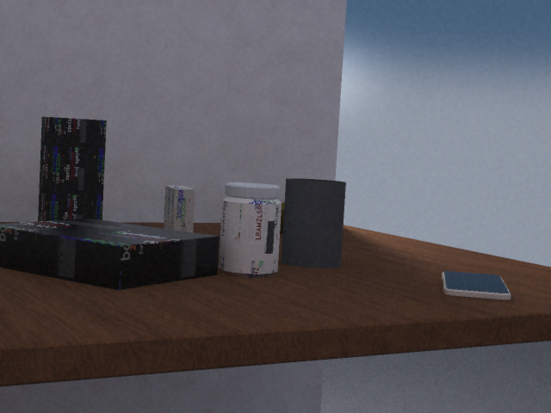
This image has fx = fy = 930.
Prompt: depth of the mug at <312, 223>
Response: 1.17 m.

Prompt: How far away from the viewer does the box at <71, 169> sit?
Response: 1.33 m.

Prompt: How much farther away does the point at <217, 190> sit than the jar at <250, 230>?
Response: 0.66 m.

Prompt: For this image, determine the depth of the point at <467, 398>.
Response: 3.60 m.

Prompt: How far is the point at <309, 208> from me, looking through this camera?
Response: 1.17 m.

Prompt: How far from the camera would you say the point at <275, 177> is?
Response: 1.77 m.

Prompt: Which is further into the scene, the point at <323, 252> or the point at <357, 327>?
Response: The point at <323, 252>.

